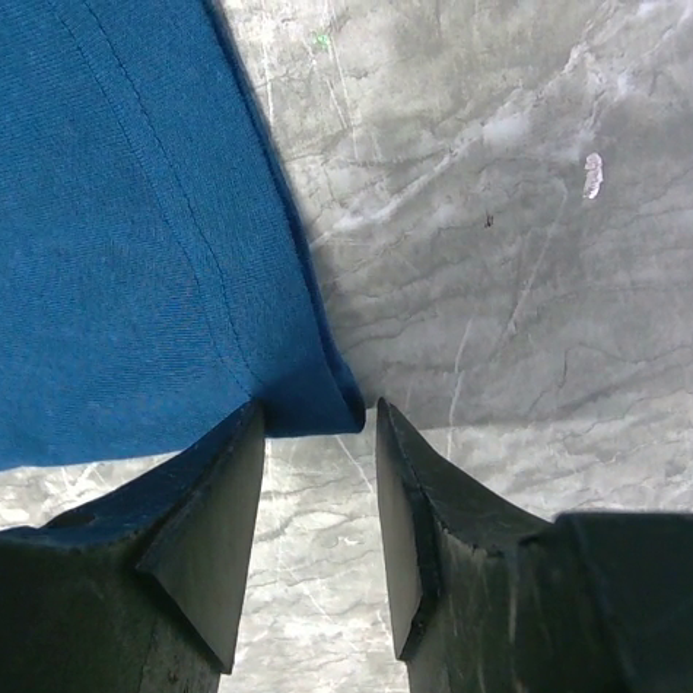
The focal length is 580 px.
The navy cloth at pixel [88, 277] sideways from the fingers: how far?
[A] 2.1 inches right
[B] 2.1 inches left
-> [B]
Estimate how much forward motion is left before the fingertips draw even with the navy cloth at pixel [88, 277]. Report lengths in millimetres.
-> 18 millimetres
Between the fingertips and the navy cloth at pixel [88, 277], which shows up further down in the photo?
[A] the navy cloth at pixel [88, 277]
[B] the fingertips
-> [B]
